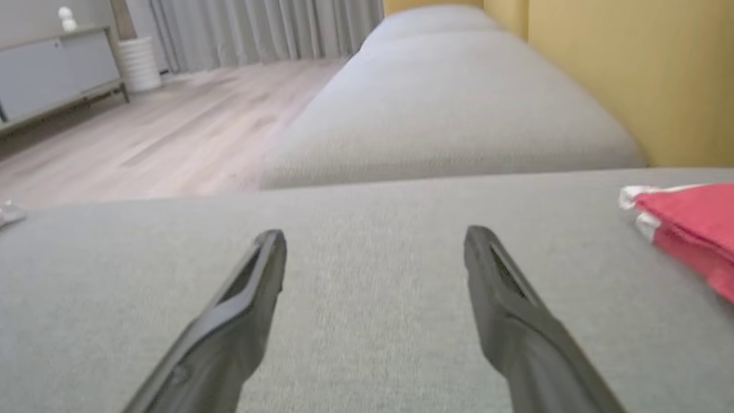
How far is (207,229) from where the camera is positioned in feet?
1.277

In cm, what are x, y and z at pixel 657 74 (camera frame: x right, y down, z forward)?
(38.9, -17.7, 58.2)

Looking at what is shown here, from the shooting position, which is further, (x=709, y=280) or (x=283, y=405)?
(x=709, y=280)

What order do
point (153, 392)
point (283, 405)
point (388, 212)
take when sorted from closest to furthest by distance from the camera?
point (153, 392) → point (283, 405) → point (388, 212)

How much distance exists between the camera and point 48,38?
2.295 meters

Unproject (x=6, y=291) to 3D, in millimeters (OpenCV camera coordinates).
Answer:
(-279, 66, 336)

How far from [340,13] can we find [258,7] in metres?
0.669

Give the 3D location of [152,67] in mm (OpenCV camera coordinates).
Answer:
(-1540, -995, 3158)

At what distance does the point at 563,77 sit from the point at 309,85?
2.058m

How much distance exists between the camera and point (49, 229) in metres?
0.445

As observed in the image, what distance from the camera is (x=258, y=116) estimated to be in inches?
87.38

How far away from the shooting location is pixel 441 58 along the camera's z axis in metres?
1.031

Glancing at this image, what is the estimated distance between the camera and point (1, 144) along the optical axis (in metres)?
2.330

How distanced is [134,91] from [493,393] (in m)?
3.540

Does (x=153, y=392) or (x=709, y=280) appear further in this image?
(x=709, y=280)

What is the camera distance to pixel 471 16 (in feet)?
6.167

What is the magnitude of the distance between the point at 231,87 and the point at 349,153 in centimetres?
257.4

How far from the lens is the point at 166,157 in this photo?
1.818 meters

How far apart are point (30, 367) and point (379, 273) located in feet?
0.712

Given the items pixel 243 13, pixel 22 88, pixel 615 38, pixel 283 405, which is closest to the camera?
pixel 283 405

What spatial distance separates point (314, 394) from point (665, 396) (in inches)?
6.41

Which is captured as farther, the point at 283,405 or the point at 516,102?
the point at 516,102

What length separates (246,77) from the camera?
3250mm
